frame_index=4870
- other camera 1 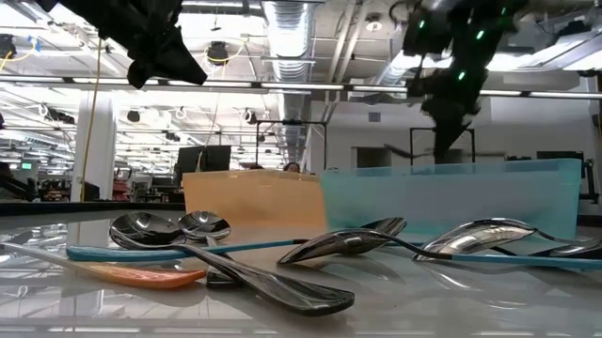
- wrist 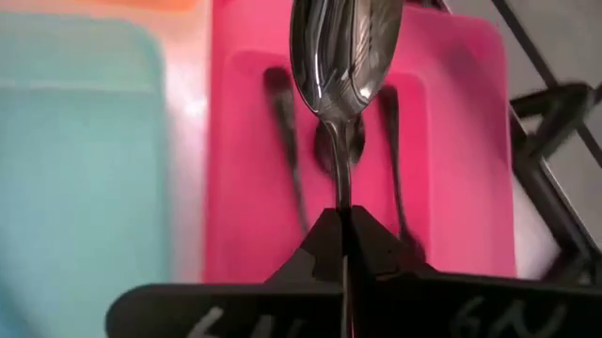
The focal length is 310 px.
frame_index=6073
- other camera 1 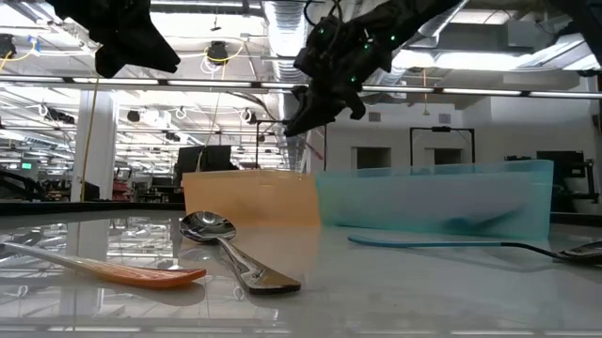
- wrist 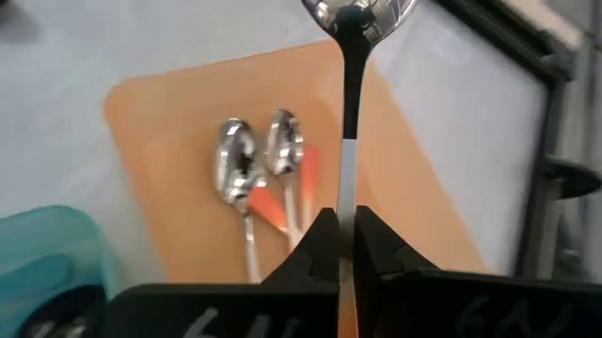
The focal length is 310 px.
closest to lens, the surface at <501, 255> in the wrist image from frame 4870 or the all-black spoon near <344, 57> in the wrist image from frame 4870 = The all-black spoon near <344, 57> in the wrist image from frame 4870
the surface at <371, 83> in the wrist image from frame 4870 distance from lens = 10.4 centimetres
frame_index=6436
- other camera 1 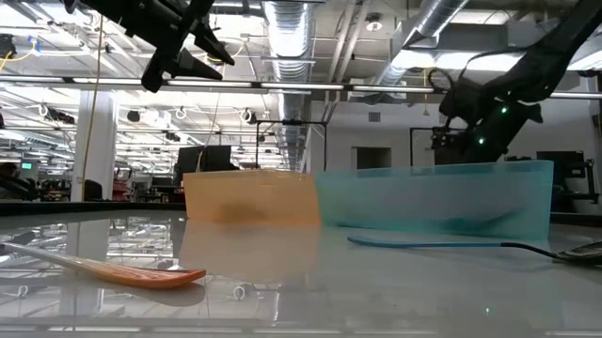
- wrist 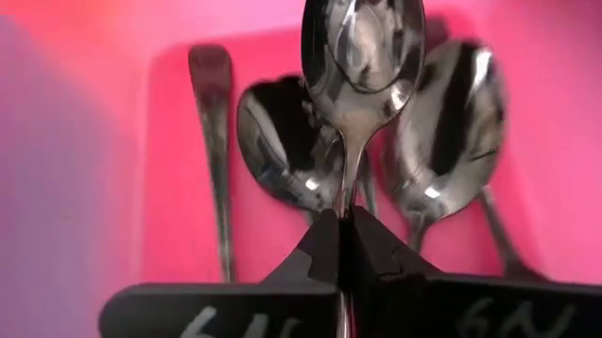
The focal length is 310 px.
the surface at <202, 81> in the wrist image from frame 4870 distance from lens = 21.0 centimetres
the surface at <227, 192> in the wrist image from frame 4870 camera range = 20.6 centimetres
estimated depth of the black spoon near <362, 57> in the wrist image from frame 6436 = 9.7 centimetres
